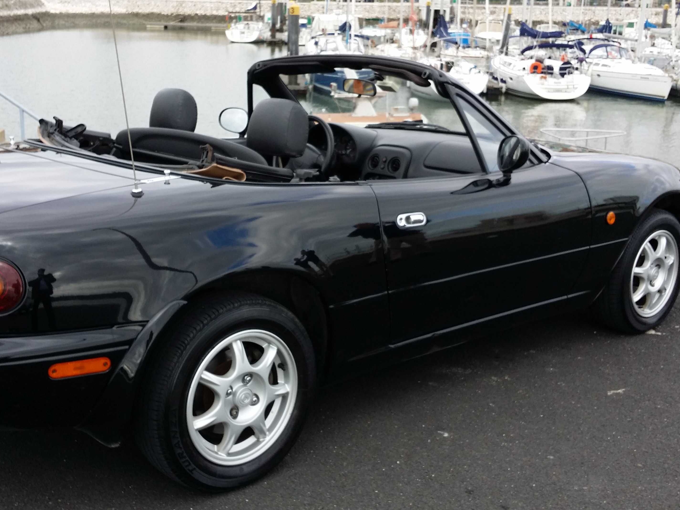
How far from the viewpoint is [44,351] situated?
2406mm

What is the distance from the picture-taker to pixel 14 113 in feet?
69.8

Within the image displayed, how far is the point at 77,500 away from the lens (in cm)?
281

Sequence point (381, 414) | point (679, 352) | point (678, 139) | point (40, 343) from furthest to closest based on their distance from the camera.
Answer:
point (678, 139) → point (679, 352) → point (381, 414) → point (40, 343)

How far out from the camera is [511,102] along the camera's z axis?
111ft

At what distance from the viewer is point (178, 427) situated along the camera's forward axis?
268 centimetres

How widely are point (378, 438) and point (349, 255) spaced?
770 millimetres

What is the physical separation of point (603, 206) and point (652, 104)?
3221cm

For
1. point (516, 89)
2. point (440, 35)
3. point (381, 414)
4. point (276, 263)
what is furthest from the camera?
point (440, 35)

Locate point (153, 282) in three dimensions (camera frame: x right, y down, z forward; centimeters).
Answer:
(-56, 8, 257)

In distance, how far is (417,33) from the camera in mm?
44643

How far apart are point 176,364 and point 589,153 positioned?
265 centimetres

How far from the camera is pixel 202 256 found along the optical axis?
2692 mm

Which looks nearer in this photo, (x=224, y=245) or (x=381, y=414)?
(x=224, y=245)

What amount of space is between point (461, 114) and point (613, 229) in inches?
40.1

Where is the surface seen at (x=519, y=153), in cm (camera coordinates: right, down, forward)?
(74, -42, 366)

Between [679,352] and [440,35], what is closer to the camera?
[679,352]

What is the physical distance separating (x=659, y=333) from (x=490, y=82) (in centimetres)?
3151

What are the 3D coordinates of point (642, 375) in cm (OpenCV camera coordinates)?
(139, 56, 410)

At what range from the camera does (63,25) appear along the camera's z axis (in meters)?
78.5

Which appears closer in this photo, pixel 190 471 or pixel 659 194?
pixel 190 471

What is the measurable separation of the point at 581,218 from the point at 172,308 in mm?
2134

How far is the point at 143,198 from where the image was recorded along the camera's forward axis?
276 centimetres
